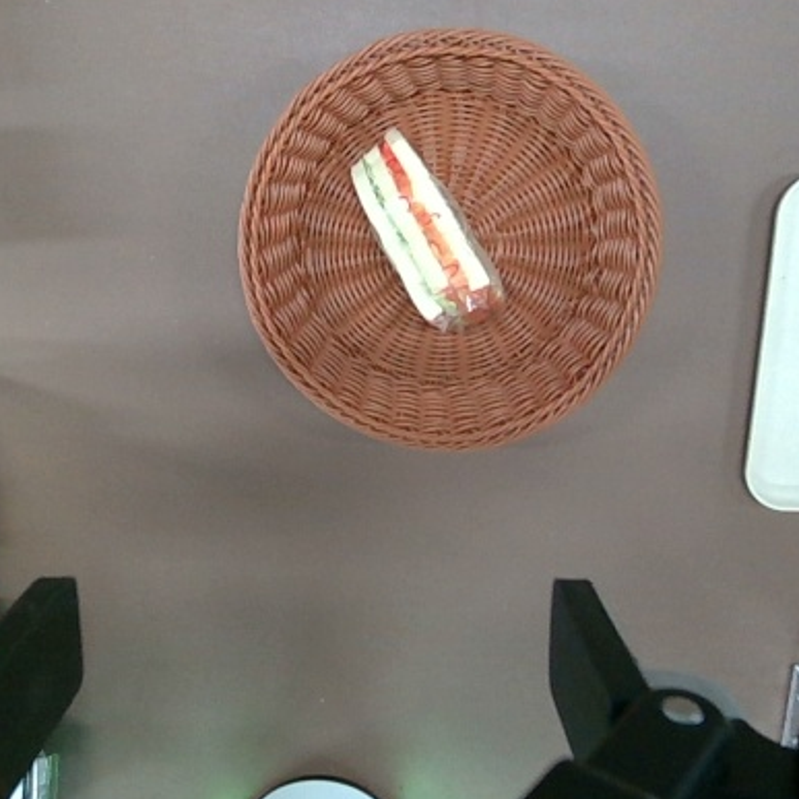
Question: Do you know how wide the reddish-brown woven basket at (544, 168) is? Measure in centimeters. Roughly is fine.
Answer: 29 centimeters.

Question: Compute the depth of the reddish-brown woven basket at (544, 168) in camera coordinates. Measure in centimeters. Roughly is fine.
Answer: 58 centimeters.

